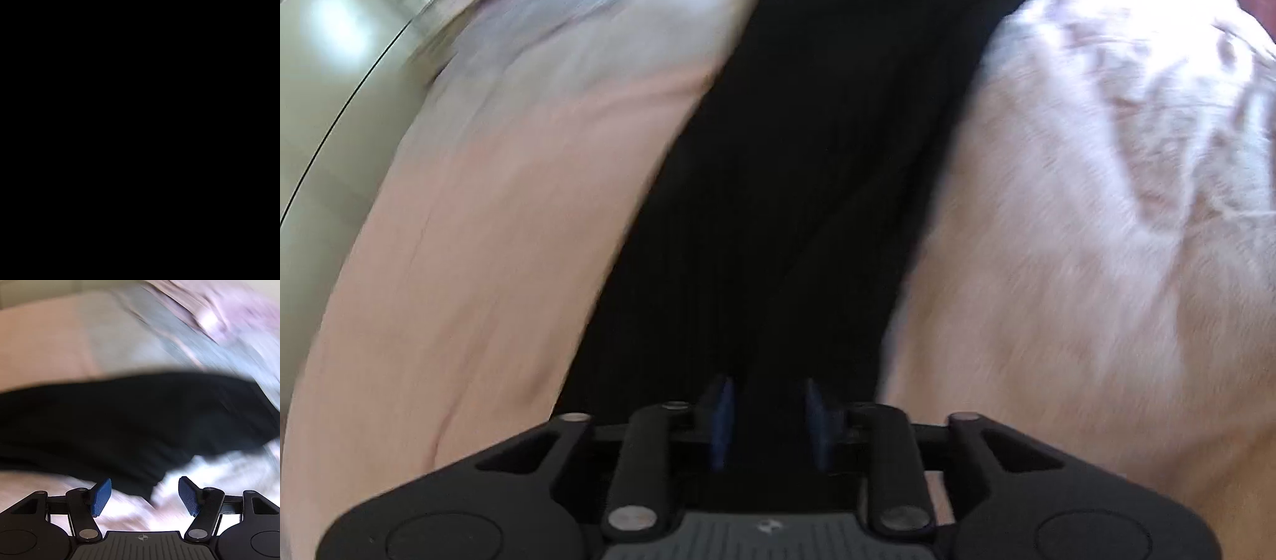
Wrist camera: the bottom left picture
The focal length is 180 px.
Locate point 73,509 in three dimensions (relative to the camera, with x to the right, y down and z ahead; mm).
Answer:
(-29, 38, 70)

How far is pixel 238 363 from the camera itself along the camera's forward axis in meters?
0.548

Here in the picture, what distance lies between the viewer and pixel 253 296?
57.3cm

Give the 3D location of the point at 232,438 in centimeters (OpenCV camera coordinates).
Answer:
(17.0, 3.1, 31.1)

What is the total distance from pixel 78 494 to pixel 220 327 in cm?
69.6

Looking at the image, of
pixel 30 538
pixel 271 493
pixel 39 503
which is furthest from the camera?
pixel 271 493

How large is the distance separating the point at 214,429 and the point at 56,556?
1.050 feet

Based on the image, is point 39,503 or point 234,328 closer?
point 39,503

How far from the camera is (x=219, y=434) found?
0.313 m

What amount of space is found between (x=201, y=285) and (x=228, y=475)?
33.71 inches

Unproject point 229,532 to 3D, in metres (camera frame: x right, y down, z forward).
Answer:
(0.032, 0.039, 0.051)

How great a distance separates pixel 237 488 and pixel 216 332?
55.6 cm

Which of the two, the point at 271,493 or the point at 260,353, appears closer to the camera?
the point at 271,493

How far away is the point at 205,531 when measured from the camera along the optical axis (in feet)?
0.181

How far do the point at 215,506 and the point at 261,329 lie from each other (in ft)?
2.667

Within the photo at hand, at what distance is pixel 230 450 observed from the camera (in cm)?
29.9

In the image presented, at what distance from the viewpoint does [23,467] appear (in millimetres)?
234

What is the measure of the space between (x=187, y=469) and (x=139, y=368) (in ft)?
0.968

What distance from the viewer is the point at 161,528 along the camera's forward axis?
206 millimetres

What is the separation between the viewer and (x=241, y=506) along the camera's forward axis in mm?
74

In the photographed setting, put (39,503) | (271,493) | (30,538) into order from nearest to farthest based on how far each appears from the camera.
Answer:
(30,538), (39,503), (271,493)

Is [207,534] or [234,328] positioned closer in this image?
[207,534]

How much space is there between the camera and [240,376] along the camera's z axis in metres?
0.510
